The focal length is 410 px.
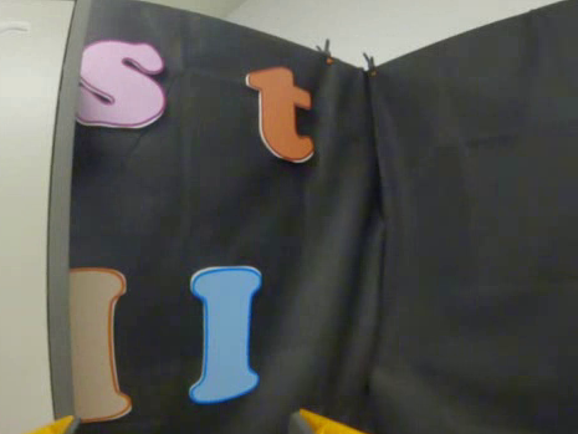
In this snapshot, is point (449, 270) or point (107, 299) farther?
point (449, 270)

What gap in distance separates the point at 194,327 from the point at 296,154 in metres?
0.482

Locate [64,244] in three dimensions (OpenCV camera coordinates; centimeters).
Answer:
(-16.7, 2.1, 26.2)

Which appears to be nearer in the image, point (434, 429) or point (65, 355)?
point (65, 355)

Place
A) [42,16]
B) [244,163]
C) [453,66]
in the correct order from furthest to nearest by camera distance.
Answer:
[453,66], [244,163], [42,16]

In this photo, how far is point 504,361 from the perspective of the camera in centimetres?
73.3

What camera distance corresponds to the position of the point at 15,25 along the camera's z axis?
10.62 inches

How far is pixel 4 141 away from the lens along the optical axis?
24.8 cm

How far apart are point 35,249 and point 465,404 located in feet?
3.000

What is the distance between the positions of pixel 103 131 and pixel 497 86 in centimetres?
89.4

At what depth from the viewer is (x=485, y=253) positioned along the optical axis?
823mm

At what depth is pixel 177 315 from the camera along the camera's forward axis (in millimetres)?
698

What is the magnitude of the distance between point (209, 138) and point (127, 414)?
2.110ft

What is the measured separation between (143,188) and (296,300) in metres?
0.423

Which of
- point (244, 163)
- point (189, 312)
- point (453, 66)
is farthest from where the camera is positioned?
point (453, 66)

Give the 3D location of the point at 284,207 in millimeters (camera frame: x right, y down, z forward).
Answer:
(-10, -24, 862)

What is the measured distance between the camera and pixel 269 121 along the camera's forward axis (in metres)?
0.873

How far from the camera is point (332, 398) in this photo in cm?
89.1

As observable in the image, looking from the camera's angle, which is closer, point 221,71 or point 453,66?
point 221,71

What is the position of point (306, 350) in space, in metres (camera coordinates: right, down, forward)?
(0.050, 0.334, 0.852)

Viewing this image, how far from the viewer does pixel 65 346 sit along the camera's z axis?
247 millimetres

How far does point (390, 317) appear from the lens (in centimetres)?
95.4

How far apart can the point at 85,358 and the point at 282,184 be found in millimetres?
568
